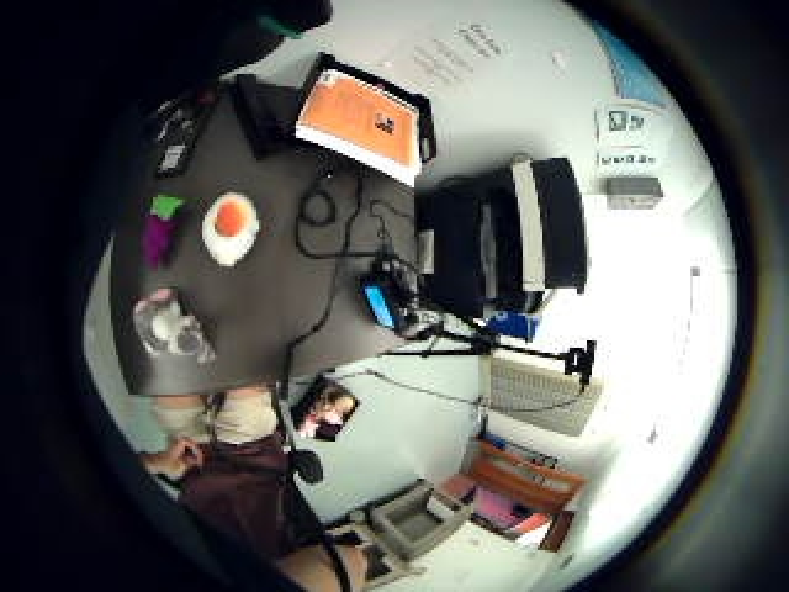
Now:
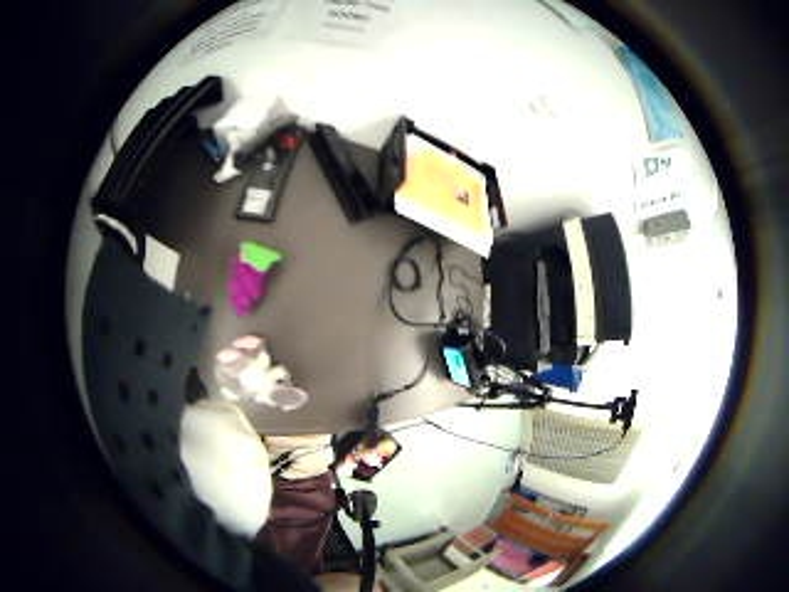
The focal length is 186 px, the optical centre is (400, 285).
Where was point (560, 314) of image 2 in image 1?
[508, 259]
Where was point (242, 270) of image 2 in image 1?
[152, 221]
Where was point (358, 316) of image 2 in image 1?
[265, 256]
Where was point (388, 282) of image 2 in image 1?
[295, 216]
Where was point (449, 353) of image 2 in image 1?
[371, 293]
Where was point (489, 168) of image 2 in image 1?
[422, 99]
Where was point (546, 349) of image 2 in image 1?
[492, 295]
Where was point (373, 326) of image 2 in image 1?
[282, 266]
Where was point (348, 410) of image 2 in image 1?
[264, 358]
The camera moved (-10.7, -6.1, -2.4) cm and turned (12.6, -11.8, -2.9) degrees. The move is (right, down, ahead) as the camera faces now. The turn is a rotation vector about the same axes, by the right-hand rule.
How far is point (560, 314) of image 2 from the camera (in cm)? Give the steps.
In image 1: (508, 259)
Lens distortion: too large to triangulate
Depth ≈ 67.4 cm
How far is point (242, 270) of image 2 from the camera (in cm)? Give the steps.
In image 1: (152, 221)
Lens distortion: too large to triangulate
Depth ≈ 24.7 cm
